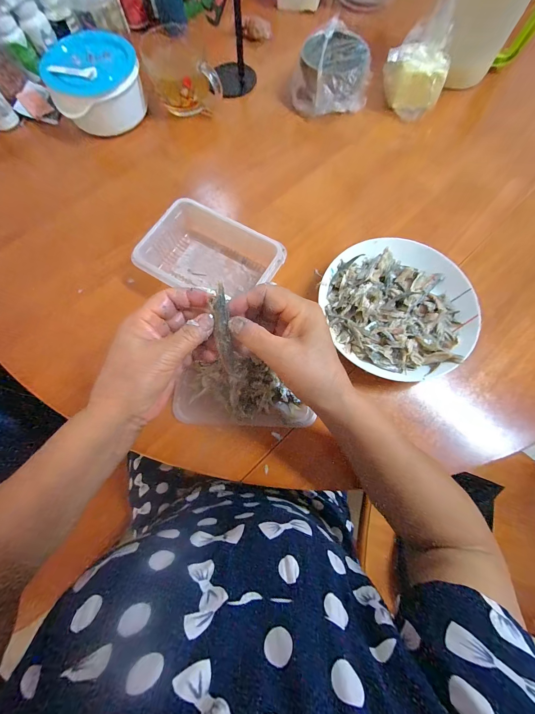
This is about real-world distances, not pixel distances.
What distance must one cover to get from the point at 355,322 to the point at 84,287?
39.9 cm

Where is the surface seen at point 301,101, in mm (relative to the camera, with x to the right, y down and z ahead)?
(64, -488, 517)

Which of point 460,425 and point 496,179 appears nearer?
point 460,425

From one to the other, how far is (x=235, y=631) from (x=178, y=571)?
0.232 ft

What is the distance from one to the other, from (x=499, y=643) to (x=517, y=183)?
634 mm

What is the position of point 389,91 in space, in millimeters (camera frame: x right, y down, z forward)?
(221, -481, 490)

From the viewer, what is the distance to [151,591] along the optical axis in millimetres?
227

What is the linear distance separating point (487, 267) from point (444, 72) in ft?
1.129

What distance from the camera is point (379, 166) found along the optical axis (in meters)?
0.489

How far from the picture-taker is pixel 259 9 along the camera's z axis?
1.970 feet

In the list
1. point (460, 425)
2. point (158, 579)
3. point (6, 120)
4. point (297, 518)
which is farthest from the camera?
point (6, 120)

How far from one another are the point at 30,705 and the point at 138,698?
0.216ft

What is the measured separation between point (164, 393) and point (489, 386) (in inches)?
15.71

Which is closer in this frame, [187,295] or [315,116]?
[187,295]

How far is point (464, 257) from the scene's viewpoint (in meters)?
0.421

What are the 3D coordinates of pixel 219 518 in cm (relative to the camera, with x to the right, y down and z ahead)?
(-5.8, 19.2, 32.3)

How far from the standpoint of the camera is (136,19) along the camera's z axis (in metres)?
0.589

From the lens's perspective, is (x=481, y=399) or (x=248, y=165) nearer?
(x=481, y=399)

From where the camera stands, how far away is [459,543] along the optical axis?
0.245 m

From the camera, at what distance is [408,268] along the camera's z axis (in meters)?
0.382

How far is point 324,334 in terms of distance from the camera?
0.749 feet

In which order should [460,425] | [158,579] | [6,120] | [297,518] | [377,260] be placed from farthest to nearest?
[6,120]
[377,260]
[460,425]
[297,518]
[158,579]

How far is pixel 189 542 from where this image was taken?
10.88 inches
